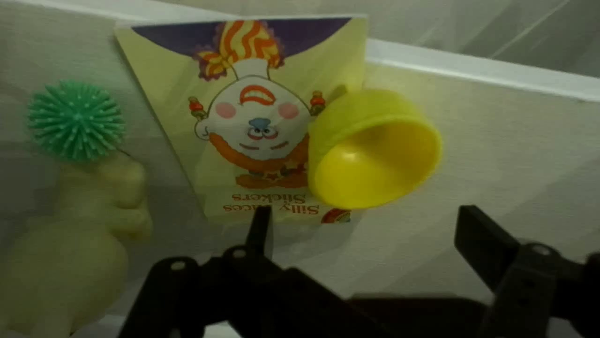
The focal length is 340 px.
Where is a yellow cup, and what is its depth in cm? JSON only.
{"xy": [375, 153], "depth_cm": 17.1}
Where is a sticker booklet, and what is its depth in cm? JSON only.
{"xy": [253, 117], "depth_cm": 17.2}
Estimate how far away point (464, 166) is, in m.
0.199
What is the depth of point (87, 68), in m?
0.156
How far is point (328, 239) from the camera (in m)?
0.272
